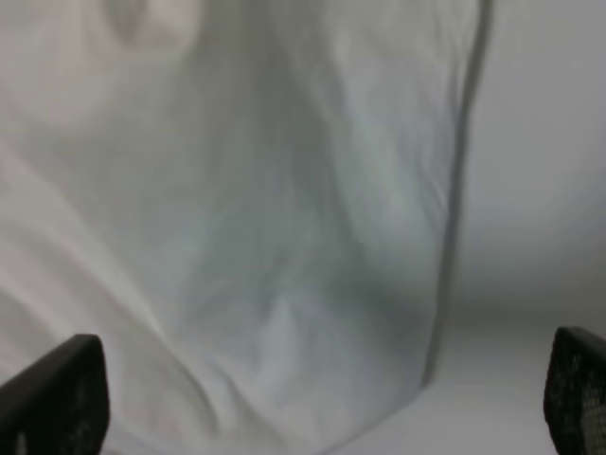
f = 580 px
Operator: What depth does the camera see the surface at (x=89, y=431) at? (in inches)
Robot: 4.7 inches
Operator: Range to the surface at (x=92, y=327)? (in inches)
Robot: 9.4 inches
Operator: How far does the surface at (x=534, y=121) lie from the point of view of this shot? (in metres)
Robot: 0.196 metres
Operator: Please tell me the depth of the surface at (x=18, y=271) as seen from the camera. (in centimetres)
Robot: 23.0 centimetres
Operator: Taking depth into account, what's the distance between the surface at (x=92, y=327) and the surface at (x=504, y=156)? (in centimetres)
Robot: 17.4 centimetres
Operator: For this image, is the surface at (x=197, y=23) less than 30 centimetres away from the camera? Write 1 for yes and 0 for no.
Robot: 1
